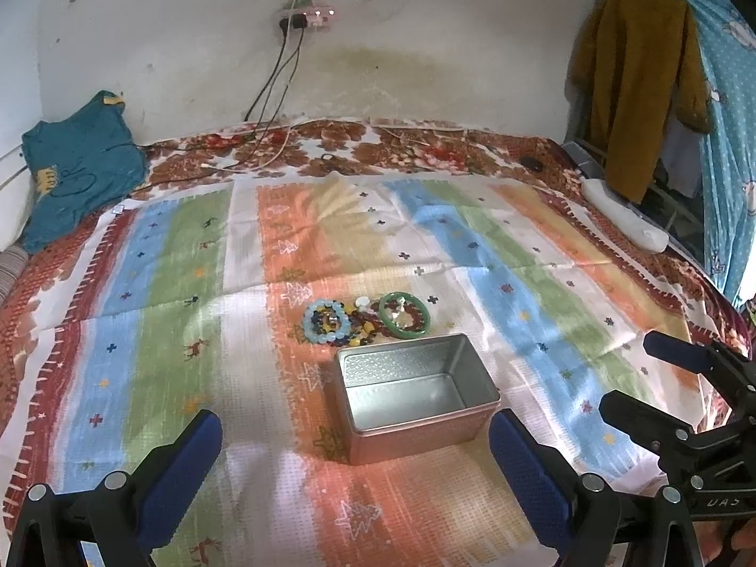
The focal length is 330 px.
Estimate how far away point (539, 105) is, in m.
1.00
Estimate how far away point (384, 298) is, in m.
0.45
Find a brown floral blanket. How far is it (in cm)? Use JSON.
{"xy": [457, 146], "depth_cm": 96.7}
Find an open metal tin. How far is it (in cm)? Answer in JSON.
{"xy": [417, 397], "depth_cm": 34.9}
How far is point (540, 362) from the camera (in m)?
0.40
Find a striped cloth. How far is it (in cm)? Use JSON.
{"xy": [265, 269], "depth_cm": 49.4}
